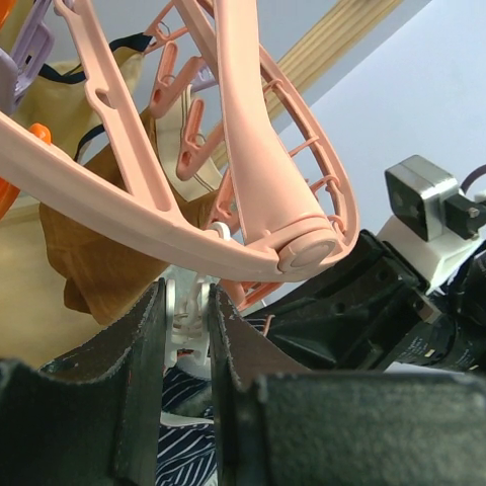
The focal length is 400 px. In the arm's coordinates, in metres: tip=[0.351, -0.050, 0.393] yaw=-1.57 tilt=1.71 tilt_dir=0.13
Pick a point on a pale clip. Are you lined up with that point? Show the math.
Pale clip: at (185, 329)
Where the gripper would land, going straight down: (189, 292)
Offset right in the image ~ 0.003 m
Offset up in the image ~ -0.013 m
Image right, in the arm's axes = (cos(yaw), sin(yaw)) = (cos(-1.57), sin(-1.57)) = (0.001, -1.000)
Image up, in the arm's axes = (-sin(yaw), cos(yaw)) = (1.000, 0.001)
Move = offset right * image right + offset up * image up = 0.003 * (0.001, -1.000) + (-0.013) * (1.000, 0.001) = (-0.013, -0.003) m
New position = tip + move = (0.351, -0.050) + (-0.013, -0.003) = (0.338, -0.053) m
Length of the move = sqrt((-0.013)**2 + (-0.003)**2) = 0.013 m
Lined up (within 0.02 m)? 0.013 < 0.02, so yes
